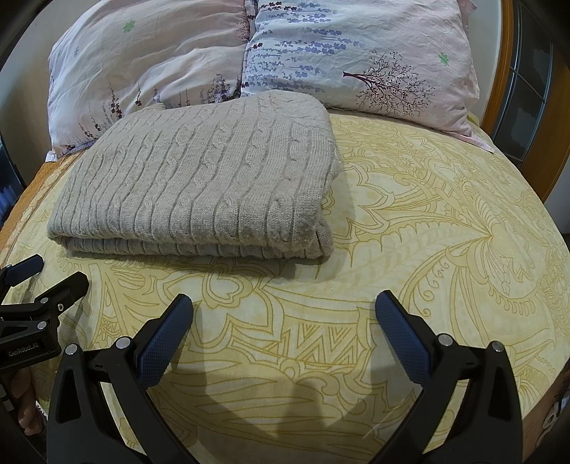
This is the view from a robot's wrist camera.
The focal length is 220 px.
Query: Pixel (x=140, y=208): more than 70 mm from the lens or not? Answer yes or no.
Result: yes
Query: I need to know which of pixel (x=373, y=357) and pixel (x=435, y=121) is farther from the camera.
Result: pixel (x=435, y=121)
Query: Distance from camera to pixel (x=383, y=217): does it exceed 80 mm? Answer yes or no.
Result: yes
Query: What's the z-distance of pixel (x=414, y=137) from the camera in millimetres? No need to be exact. Number only.
Result: 240
Query: Which of pixel (x=432, y=172) or pixel (x=361, y=228) is the shorter distance from the camera?
Result: pixel (x=361, y=228)
